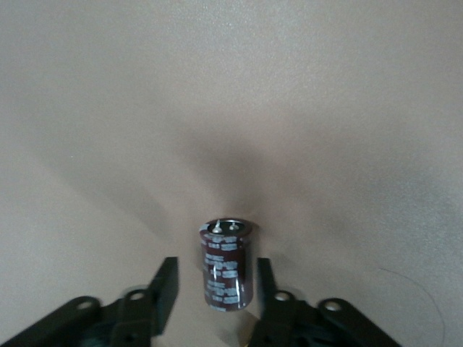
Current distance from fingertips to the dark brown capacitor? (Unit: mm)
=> roughly 23mm
